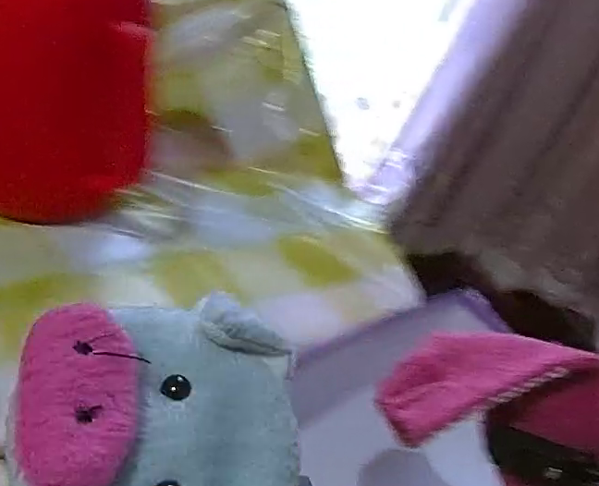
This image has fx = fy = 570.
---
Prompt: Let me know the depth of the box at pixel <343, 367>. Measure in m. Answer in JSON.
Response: {"result_m": 0.380}

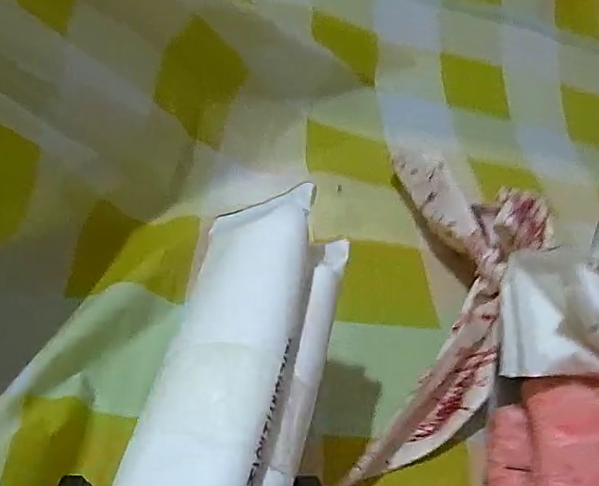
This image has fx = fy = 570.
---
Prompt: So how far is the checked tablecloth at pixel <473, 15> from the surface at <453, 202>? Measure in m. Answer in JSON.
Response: {"result_m": 0.263}

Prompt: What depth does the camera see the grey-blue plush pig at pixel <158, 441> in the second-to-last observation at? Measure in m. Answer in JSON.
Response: {"result_m": 0.081}

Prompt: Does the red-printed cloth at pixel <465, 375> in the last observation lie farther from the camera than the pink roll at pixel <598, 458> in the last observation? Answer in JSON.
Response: {"result": true}

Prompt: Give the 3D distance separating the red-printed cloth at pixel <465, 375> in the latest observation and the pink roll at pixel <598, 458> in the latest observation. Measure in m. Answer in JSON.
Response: {"result_m": 0.058}

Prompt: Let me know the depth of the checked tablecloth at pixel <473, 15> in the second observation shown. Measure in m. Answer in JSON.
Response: {"result_m": 0.440}

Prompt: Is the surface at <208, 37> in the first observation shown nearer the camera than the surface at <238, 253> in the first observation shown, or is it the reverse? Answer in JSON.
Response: {"result": "surface at <238, 253> in the first observation shown"}

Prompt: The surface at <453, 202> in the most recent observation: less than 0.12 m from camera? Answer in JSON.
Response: {"result": false}

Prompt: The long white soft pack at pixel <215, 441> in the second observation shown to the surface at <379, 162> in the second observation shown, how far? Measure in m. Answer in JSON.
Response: {"result_m": 0.270}

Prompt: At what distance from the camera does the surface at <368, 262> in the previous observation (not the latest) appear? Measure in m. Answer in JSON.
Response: {"result_m": 0.482}

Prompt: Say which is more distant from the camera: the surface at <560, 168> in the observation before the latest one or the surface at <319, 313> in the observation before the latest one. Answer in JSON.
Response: {"result": "surface at <560, 168> in the observation before the latest one"}

